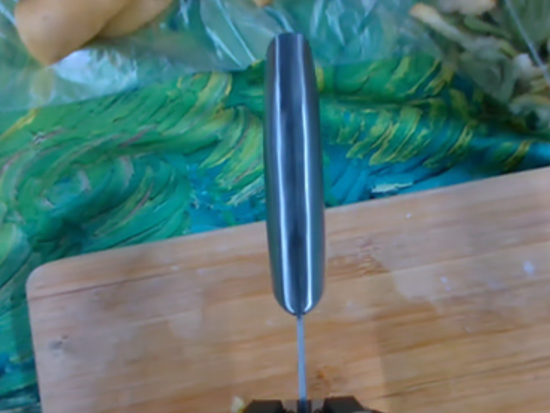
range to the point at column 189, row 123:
36.6 centimeters
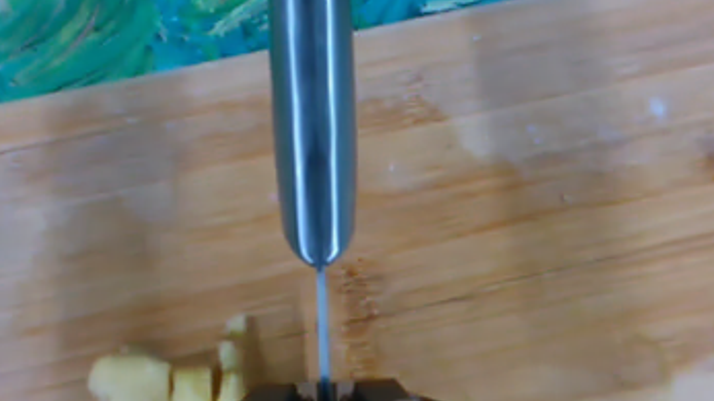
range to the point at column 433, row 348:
29.7 centimeters
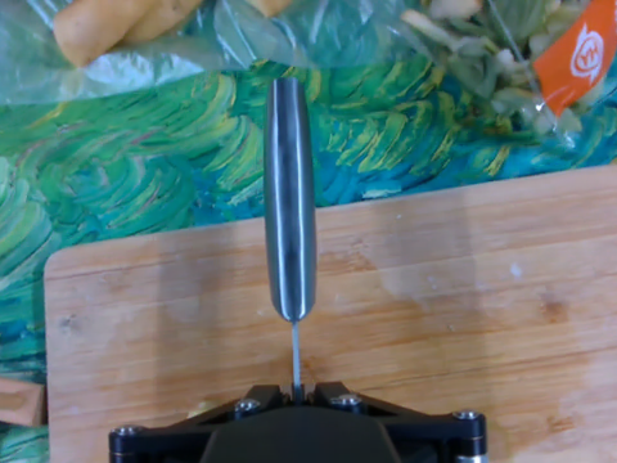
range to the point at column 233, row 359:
30.2 centimeters
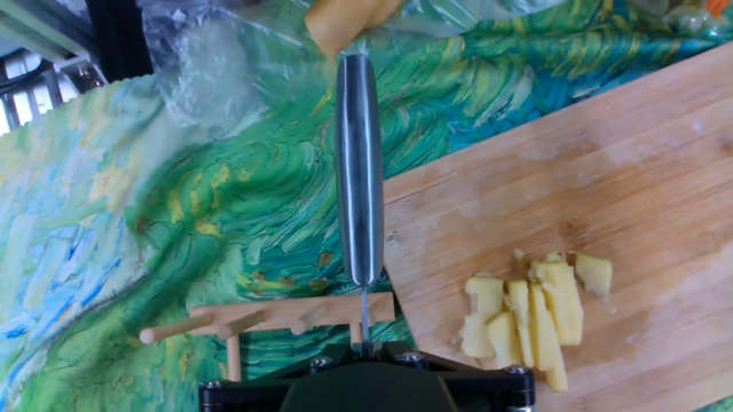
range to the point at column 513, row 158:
38.5 centimeters
